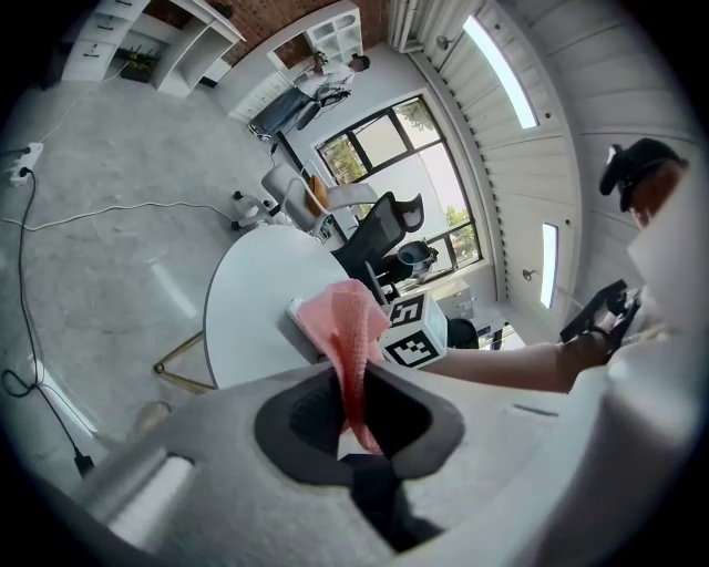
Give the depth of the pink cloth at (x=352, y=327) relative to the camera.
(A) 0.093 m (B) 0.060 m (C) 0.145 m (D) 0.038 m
A

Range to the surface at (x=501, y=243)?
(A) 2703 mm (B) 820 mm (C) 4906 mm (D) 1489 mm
A

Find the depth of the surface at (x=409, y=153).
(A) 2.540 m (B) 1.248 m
A

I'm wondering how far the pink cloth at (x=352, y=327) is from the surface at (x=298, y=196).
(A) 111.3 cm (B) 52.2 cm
A

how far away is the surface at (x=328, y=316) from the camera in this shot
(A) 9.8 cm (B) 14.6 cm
A

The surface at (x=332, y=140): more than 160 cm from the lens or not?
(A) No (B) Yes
B

